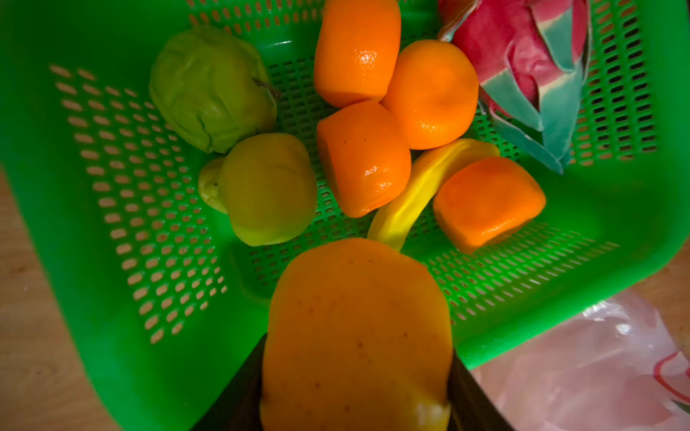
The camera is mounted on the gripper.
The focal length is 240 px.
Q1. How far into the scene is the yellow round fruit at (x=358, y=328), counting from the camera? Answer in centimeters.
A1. 7.1cm.

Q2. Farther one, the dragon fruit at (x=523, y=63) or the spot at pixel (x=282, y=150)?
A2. The dragon fruit at (x=523, y=63).

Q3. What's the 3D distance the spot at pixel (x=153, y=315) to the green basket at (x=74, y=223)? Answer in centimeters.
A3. 5.2cm.

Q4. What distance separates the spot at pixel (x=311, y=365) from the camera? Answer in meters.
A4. 0.067m.

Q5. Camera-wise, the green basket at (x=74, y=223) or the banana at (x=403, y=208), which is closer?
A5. The green basket.

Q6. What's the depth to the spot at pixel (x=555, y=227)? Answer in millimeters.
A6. 210mm.

